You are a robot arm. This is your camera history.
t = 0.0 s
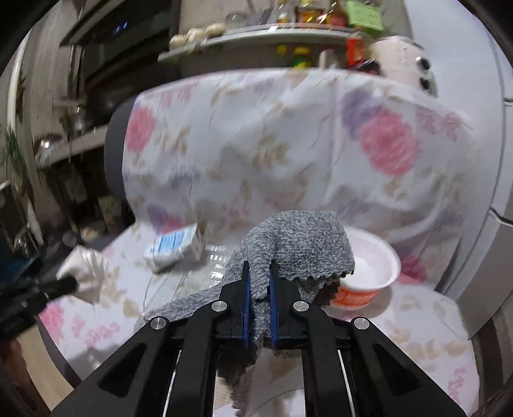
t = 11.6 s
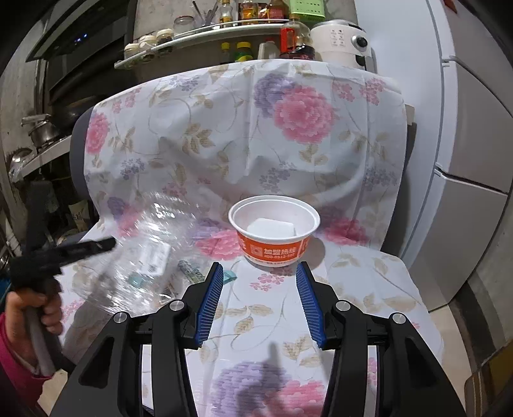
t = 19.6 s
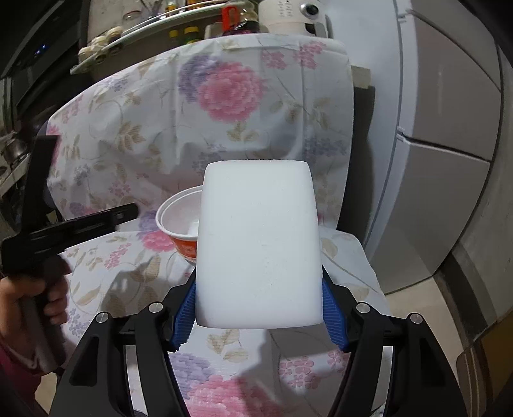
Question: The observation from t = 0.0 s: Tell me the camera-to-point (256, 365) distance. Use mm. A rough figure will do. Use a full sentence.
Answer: From the lens, point (256, 365) is about 181mm away.

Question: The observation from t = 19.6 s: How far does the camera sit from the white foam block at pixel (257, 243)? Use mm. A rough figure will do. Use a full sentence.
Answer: The white foam block at pixel (257, 243) sits 102mm from the camera.

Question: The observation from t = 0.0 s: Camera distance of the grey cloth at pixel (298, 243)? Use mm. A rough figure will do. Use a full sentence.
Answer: The range from the camera to the grey cloth at pixel (298, 243) is 134mm.

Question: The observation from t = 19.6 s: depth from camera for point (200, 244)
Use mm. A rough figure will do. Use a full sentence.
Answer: In camera coordinates, point (200, 244) has a depth of 103mm.

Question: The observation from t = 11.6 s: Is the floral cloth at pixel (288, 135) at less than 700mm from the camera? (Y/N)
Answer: Y

